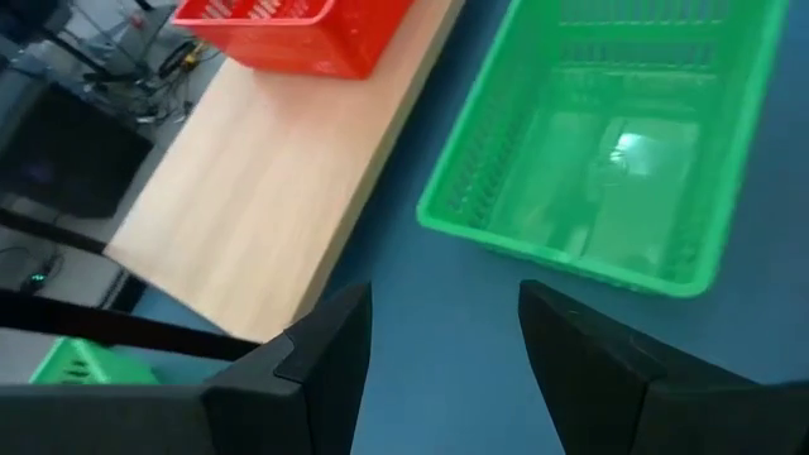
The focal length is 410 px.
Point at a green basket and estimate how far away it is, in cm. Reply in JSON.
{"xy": [588, 176], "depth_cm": 22.2}
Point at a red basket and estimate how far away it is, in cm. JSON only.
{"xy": [316, 37], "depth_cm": 22.3}
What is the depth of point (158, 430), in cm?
3.6
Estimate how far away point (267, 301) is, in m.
0.22
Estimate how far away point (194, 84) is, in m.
2.32
